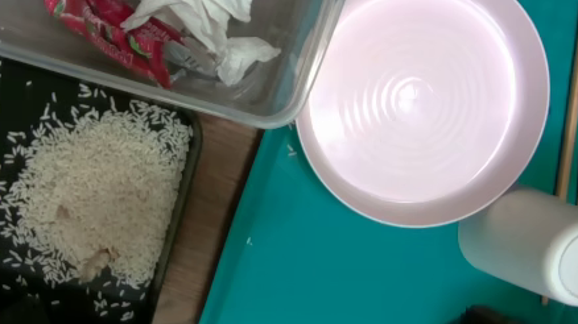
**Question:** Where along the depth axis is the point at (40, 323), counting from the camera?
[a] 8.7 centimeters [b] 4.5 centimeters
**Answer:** a

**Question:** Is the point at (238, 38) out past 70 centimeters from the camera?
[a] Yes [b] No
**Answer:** b

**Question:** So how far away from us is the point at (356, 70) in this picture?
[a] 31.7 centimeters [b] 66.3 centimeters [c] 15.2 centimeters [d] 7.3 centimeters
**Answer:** a

